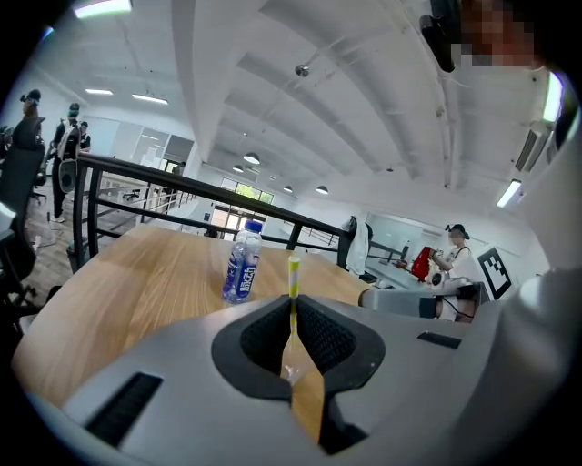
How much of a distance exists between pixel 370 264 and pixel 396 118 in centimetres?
326.3

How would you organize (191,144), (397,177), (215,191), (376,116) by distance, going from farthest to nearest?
1. (397,177)
2. (191,144)
3. (376,116)
4. (215,191)

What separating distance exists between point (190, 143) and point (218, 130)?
122.2cm

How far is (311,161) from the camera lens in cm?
543.9

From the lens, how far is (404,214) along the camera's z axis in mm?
4310

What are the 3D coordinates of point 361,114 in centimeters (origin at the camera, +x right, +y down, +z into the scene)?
(166.9, -279.1, 250.5)

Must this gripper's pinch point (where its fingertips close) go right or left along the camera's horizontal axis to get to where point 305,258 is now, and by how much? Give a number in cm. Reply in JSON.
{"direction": "right", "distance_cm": 8.1}

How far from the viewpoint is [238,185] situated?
6325 millimetres

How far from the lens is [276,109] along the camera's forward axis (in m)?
3.099

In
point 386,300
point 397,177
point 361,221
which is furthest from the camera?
point 397,177

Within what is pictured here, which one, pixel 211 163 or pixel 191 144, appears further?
pixel 211 163

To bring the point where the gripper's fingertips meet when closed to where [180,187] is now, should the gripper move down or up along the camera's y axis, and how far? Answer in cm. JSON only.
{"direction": "up", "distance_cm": 29.2}

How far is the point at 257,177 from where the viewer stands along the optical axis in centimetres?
643.8

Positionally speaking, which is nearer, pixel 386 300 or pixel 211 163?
pixel 386 300

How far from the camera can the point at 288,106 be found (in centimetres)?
293.3

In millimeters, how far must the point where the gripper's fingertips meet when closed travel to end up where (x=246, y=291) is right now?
260

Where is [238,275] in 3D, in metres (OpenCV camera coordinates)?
(-0.120, 0.102, 0.292)

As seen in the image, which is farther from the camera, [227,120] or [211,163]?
[211,163]

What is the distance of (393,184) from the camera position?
4.499 m

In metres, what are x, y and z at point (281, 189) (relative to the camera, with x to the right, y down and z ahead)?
(-0.534, -2.085, 6.873)

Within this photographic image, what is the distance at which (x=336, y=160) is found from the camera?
4.906m

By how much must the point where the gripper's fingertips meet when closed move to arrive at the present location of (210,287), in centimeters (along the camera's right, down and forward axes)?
(-23.3, 10.4, 22.3)

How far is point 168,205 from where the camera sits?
2.424 meters

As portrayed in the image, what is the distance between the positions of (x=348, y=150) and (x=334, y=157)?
692 mm

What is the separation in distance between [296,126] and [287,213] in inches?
158.75

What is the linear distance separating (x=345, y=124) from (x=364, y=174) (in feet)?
9.047

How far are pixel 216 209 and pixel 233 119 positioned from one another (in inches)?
167.56
